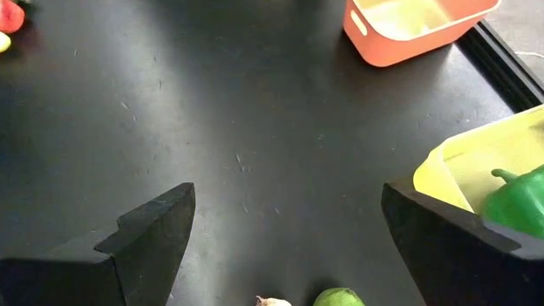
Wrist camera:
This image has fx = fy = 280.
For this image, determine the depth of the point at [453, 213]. 78 millimeters
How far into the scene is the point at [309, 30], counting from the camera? 355 millimeters
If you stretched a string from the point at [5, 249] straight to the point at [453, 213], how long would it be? 354 millimeters
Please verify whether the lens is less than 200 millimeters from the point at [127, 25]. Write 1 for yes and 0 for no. 0
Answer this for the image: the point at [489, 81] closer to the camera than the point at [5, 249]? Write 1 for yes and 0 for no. 0
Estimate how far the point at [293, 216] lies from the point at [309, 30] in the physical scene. 233 millimeters
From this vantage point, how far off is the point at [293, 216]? 273 millimeters
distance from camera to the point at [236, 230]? 267 millimeters
